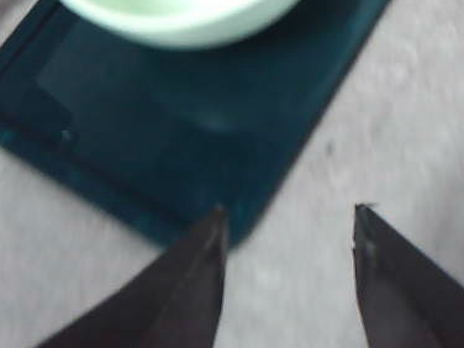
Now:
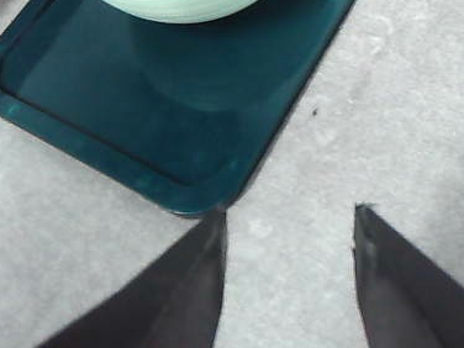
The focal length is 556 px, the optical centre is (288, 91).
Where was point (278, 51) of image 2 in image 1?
[291, 79]
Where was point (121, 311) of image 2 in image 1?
on the gripper
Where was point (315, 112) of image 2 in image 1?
[330, 150]
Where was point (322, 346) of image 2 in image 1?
out of view
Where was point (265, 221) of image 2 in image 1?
[274, 269]
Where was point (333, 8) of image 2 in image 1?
[352, 32]
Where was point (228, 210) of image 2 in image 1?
[234, 257]
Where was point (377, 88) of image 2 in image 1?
[398, 124]
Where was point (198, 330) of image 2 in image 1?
on the gripper
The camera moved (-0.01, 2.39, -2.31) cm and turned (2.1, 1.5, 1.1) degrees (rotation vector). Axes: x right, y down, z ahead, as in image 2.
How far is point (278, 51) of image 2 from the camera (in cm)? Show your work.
Match in image 1: (291, 79)
Lens distortion: small
Without the rotation = (291, 79) rotated by (-2.1, -1.5, -1.1) degrees = (276, 99)
Shift in y = 99 - 51 = 48 px
Pixels from centre = 99 - 91 = 8 px
Depth = (focal length * move down - pixels from centre * move ahead) / shift = (556 * 2.39 - 8 * (-2.31)) / 48 = (1328.84 - (-18.48)) / 48 = 1347.32 / 48 = 28.1 cm
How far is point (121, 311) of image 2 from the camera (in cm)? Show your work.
Match in image 1: it moves with the camera, so can't triangulate
Depth ~ 8.1 cm
